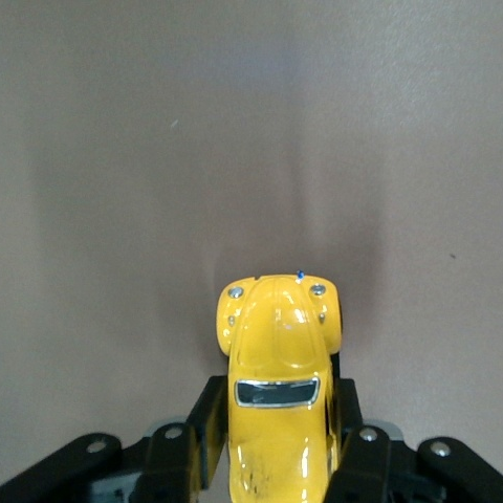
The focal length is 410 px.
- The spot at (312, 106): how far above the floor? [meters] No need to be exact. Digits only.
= 0.00
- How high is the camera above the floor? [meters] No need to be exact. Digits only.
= 0.17
